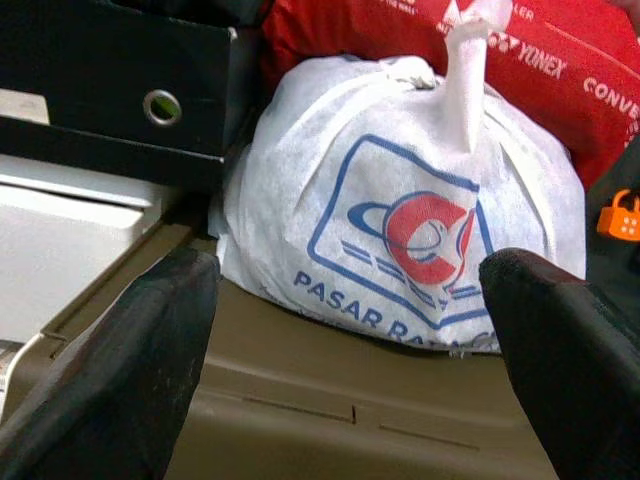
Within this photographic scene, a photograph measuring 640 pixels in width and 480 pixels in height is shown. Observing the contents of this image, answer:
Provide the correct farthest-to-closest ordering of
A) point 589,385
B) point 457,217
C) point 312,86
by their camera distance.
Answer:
point 312,86 > point 457,217 > point 589,385

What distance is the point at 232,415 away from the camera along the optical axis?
8.85 inches

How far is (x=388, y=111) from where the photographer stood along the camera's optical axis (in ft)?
0.975

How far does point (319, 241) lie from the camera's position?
11.56 inches

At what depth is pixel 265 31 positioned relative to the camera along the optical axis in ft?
1.247

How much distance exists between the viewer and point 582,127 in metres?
0.344

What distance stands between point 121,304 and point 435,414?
24.7 centimetres

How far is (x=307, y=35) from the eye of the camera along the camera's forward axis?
0.379m

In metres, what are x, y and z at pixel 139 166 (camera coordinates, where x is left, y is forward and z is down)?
(0.139, 0.311, -0.054)

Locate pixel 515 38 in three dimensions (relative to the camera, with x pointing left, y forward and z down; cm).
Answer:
(-15.7, 32.5, -16.0)

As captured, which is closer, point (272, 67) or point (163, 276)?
point (163, 276)

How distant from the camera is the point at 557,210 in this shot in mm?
316

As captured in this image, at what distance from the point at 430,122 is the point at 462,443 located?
8.01 inches

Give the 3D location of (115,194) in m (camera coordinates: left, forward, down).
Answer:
(0.172, 0.338, -0.036)

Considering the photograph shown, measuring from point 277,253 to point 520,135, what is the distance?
0.211 meters

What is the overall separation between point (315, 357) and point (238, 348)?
54 millimetres

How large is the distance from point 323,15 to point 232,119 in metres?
0.134

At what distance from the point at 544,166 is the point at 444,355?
16.9 centimetres

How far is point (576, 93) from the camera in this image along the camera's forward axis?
1.086ft

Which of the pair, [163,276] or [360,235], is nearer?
[163,276]

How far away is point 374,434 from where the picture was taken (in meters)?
0.228

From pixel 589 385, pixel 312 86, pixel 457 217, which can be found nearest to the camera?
pixel 589 385
